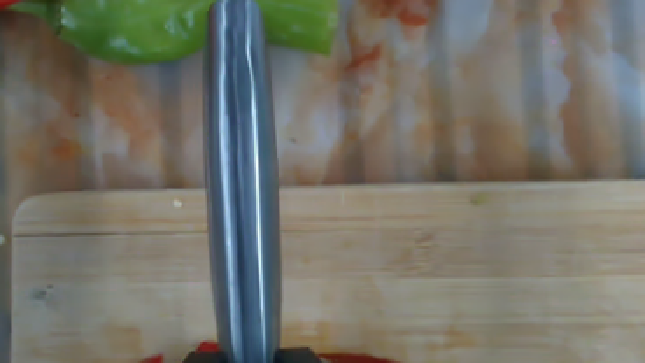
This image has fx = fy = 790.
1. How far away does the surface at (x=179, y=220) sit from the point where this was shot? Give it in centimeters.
33.3 cm.
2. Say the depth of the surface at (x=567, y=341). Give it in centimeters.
33.6 cm.
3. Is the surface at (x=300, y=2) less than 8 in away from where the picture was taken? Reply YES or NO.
NO.
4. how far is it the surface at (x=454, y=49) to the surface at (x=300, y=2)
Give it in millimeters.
76 mm.
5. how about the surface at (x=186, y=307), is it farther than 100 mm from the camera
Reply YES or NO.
YES.
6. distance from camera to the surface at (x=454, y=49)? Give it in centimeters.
35.7 cm.
